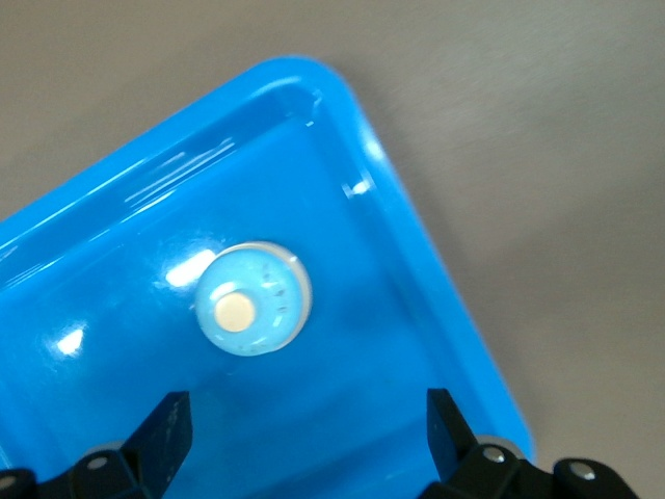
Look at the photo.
**From the camera, how far is point [371, 109]?
A) 32 cm
B) 23 cm**
B) 23 cm

**Estimate the camera's range to point [36, 255].
A) 23 cm
B) 15 cm**
A) 23 cm

**What's the distance from my viewpoint to point [34, 197]?
A) 13 cm
B) 25 cm**
B) 25 cm

**What depth would a depth sensor at the camera report for point [178, 51]?
A) 7 cm
B) 24 cm
C) 11 cm
D) 16 cm**
B) 24 cm

**What depth does the camera see point [295, 162] at?
A) 23 cm
B) 11 cm**
A) 23 cm

**Give me the depth of point [101, 406].
A) 40 cm
B) 26 cm
C) 62 cm**
B) 26 cm

**Q: distance between point [371, 109] and point [36, 255]?
A) 21 cm
B) 10 cm**
A) 21 cm

